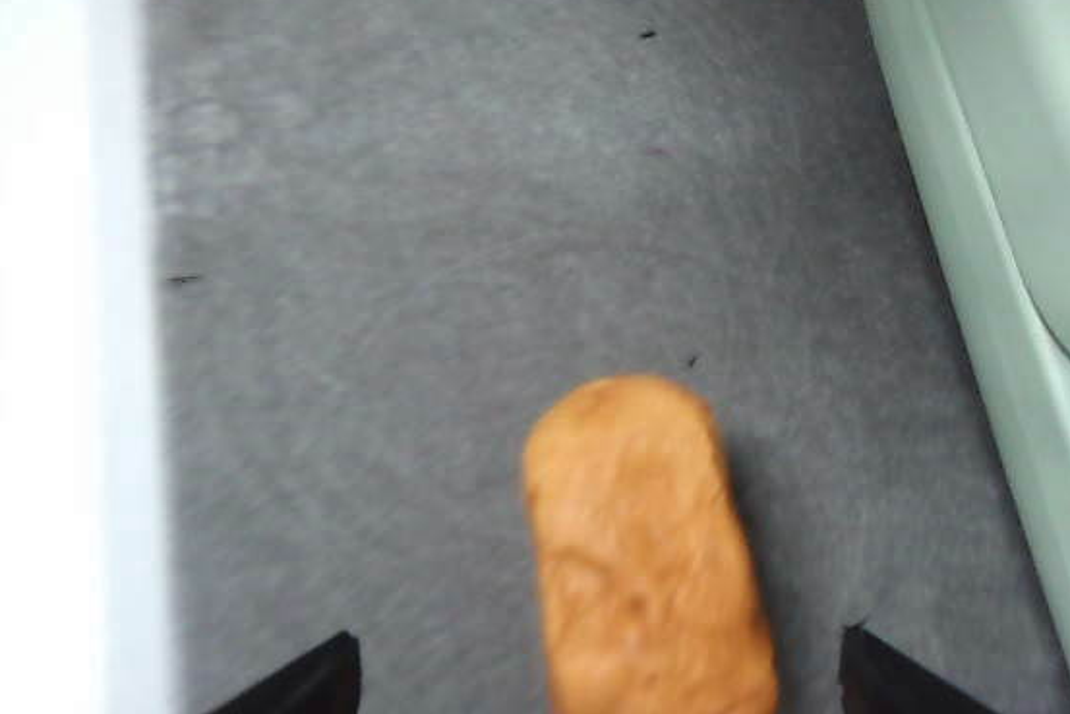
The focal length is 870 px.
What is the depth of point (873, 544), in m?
0.233
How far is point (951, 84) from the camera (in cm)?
20.8
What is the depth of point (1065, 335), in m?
0.186
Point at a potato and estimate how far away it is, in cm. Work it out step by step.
Position in the image: (647, 579)
Opposite edges: (538, 601), (753, 572)
Apparent span = √((753 − 538)² + (601 − 572)²) = 217 px
Actual span ≈ 4.7 cm
Distance = focal length × actual span ÷ apparent span = 870 × 4.7 ÷ 217 = 18.8 cm
